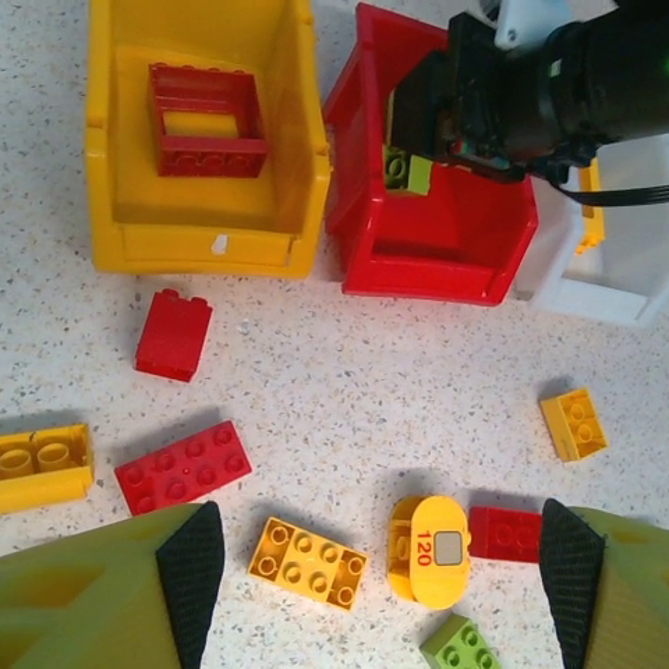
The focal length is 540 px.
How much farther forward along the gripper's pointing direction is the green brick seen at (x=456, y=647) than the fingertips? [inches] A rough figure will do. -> 5 in
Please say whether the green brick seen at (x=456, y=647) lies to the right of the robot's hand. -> yep
